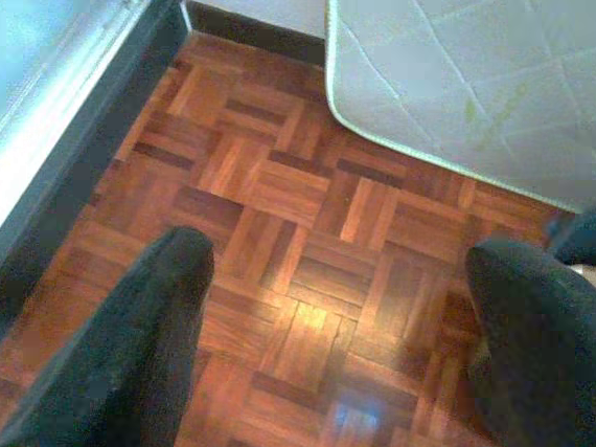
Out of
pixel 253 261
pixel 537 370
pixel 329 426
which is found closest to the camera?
pixel 537 370

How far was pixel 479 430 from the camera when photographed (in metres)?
0.589

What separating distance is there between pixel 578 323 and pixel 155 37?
832 millimetres

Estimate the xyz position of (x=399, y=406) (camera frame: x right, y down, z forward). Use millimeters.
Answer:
(146, 263, 604)

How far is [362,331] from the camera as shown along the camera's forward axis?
0.646 meters

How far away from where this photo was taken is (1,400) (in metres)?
0.604

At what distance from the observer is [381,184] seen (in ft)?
2.372

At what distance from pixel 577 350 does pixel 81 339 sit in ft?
0.246

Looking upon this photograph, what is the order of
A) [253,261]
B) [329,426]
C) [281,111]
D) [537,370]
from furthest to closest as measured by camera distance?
[281,111] > [253,261] > [329,426] > [537,370]

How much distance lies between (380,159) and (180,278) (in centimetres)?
69.0

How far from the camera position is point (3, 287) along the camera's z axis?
0.611m

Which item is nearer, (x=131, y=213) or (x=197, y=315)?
(x=197, y=315)

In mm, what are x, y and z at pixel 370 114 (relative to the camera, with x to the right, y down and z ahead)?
(117, -174, 684)

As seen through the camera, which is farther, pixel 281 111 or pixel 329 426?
pixel 281 111

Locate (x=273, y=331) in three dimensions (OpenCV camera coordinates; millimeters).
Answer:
(-37, 164, 647)

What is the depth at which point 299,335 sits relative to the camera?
645 mm

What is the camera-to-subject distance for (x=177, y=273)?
7.9 cm

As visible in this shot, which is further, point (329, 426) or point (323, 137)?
point (323, 137)

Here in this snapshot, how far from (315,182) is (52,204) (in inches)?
16.09

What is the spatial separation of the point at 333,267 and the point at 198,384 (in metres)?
0.266

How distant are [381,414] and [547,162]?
0.435m

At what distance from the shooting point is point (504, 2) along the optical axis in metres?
0.424

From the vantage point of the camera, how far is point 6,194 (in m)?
0.606
